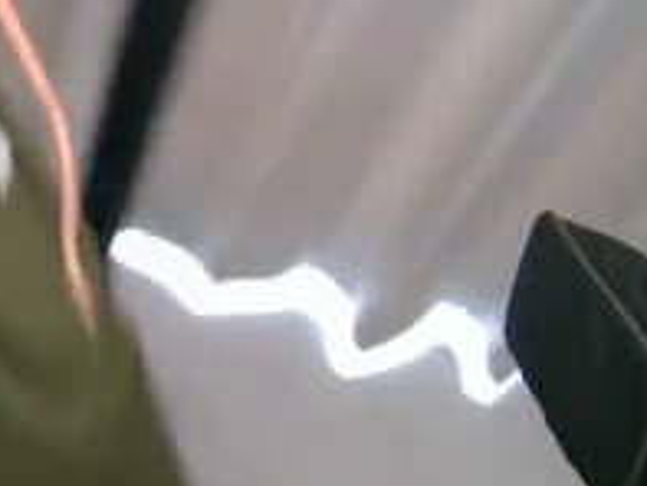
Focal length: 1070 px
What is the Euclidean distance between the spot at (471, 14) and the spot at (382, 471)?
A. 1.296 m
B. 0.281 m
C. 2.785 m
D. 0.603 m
D
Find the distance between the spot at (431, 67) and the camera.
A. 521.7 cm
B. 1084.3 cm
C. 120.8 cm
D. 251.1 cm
C
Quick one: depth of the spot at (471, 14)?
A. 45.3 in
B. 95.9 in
A
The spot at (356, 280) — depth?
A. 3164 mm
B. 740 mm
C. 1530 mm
C
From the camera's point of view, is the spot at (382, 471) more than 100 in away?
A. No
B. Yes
A
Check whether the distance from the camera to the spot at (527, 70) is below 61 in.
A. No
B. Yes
B
